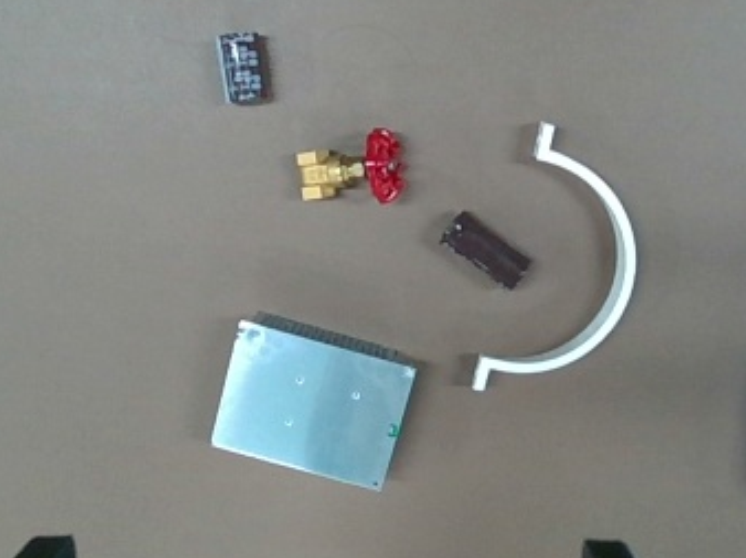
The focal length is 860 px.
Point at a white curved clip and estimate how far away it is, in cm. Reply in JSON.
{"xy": [515, 365], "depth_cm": 62.0}
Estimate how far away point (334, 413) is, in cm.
61.5
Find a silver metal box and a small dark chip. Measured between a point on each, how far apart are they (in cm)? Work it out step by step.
Silver metal box: pixel (314, 402), depth ≈ 61.5 cm
Small dark chip: pixel (471, 237), depth ≈ 60.3 cm
Gap across the image ≈ 16.2 cm
Depth gap = 61.5 - 60.3 = 1.2 cm
Distance = sqrt(gap across the image^2 + depth gap^2) = sqrt(16.2^2 + 1.2^2) = 16.2 cm
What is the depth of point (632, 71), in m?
0.604
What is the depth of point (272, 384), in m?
0.614
